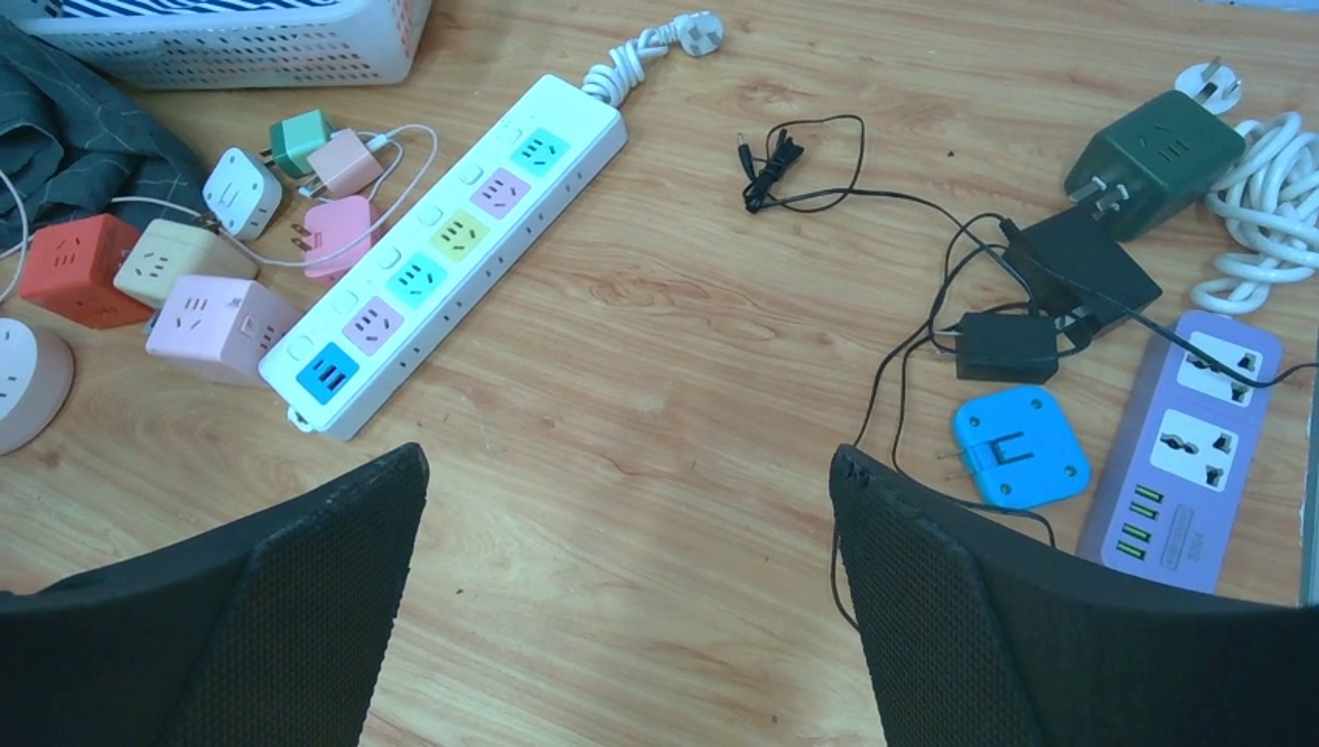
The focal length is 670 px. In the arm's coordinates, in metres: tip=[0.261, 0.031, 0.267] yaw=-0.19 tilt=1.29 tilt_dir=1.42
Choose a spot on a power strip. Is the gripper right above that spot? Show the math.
Power strip: pixel (377, 326)
Where the gripper would land: (699, 585)
Error right in the image ≈ -0.208 m
Error up in the image ≈ 0.164 m
Image right, in the arm's axes = (cos(yaw), sin(yaw)) = (cos(-0.19), sin(-0.19)) = (0.982, -0.189)
Image up, in the arm's axes = (-sin(yaw), cos(yaw)) = (0.189, 0.982)
Move = error right * image right + error up * image up = -0.208 * (0.982, -0.189) + 0.164 * (0.189, 0.982) = (-0.173, 0.200) m
Target = tip + move = (0.261, 0.031) + (-0.173, 0.200) = (0.088, 0.231) m
Length of the move = sqrt((-0.173)^2 + 0.200^2) = 0.264 m
Lined up (within 0.02 m)? 0.264 >= 0.02, so no
